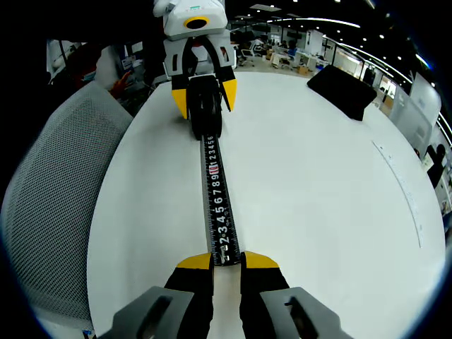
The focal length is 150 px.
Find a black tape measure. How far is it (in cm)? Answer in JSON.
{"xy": [220, 219], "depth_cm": 13.5}
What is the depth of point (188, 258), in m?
0.09
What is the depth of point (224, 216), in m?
0.14
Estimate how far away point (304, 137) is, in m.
0.22
